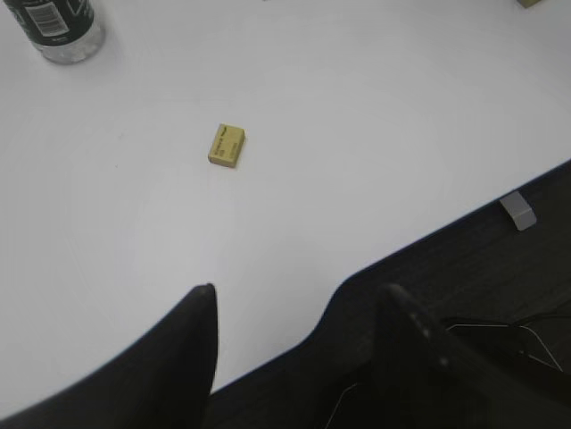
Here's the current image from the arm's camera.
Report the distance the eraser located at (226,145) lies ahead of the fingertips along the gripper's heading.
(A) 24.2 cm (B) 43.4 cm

(A) 24.2 cm

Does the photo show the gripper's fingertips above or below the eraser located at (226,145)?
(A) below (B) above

(A) below

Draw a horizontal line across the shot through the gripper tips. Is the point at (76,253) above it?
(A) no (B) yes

(B) yes

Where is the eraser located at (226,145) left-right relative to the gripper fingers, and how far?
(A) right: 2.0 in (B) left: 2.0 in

(B) left: 2.0 in

